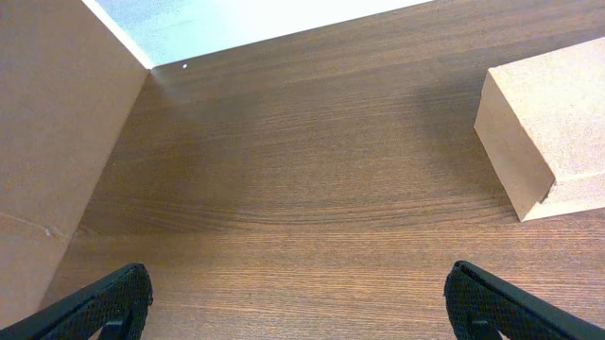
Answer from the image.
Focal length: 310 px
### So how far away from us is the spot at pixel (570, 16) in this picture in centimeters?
43.5 centimeters

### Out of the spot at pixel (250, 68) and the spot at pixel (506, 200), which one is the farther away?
the spot at pixel (250, 68)

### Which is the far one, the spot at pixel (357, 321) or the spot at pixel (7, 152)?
the spot at pixel (7, 152)

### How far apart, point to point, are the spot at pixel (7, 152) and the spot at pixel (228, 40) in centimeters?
43.0 centimeters

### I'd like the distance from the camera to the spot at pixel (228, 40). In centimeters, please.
65.8 centimeters

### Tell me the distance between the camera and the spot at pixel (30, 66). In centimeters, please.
49.2 centimeters

